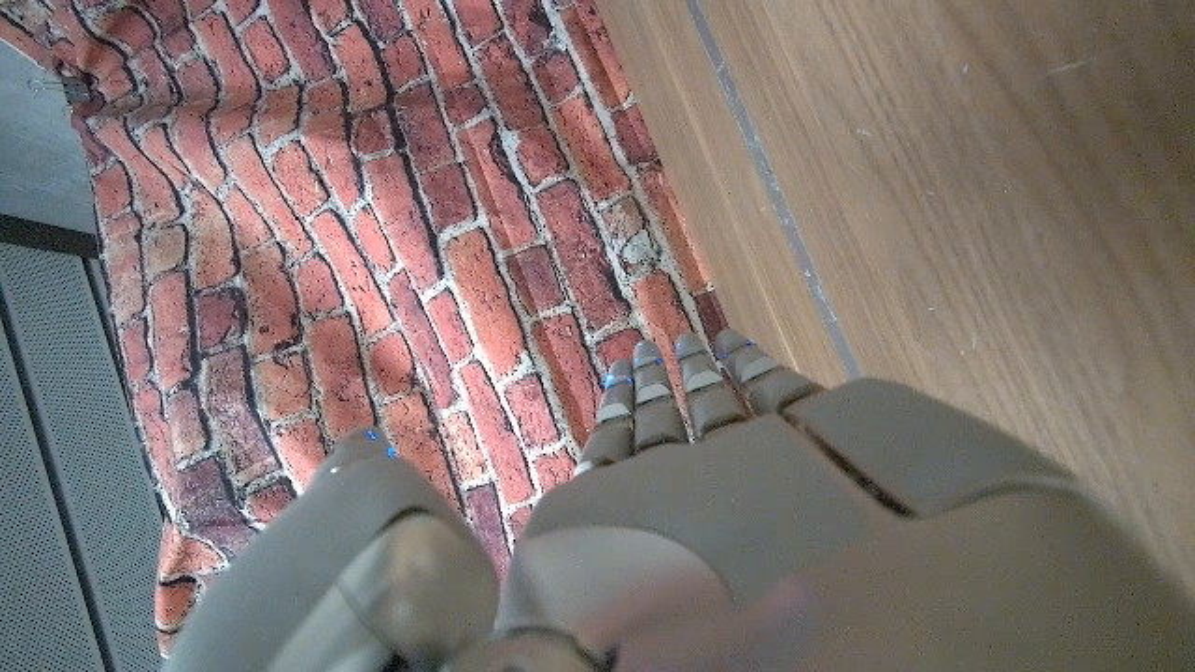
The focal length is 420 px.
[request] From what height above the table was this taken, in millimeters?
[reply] It's 142 millimetres up.
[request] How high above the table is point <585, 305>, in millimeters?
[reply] It's 166 millimetres up.
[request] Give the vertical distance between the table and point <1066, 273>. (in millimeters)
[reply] It's 0 millimetres up.
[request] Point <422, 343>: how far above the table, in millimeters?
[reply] Its height is 405 millimetres.
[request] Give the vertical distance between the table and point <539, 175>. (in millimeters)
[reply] Its height is 161 millimetres.
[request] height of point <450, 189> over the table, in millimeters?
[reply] Its height is 280 millimetres.
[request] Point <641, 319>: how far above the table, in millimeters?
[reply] It's 105 millimetres up.
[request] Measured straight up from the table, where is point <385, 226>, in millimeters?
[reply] It's 382 millimetres up.
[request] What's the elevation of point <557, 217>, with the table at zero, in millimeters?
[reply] Its height is 158 millimetres.
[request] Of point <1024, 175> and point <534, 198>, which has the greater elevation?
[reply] Point <534, 198> is higher.
